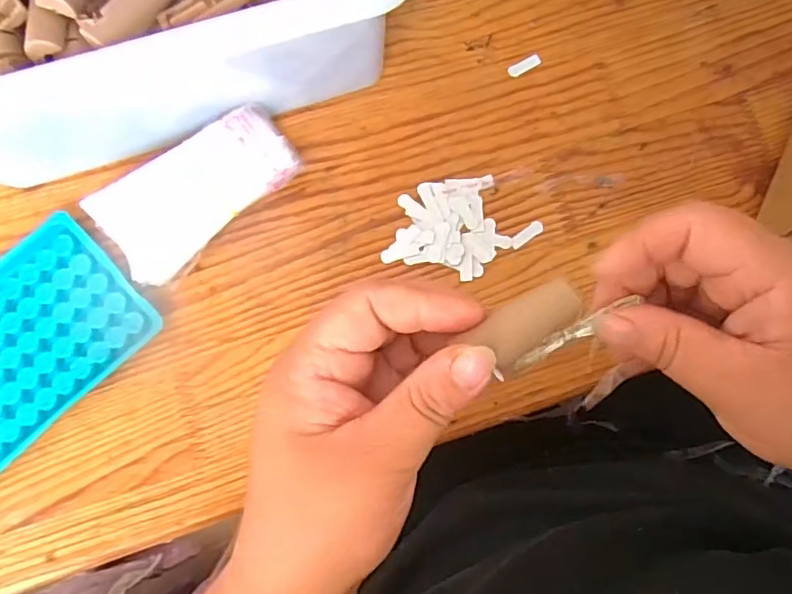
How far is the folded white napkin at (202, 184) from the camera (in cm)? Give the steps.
Edge pixels: (117, 248), (279, 131)
Physical size: about 11.5 cm
Size in the image = sqrt((279 - 117)^2 + (248 - 131)^2) = 200 px
Focal length: about 570 px
Distance from the camera = focal length * physical size / size in the image = 570 * 11.5 / 200 = 32.8 cm
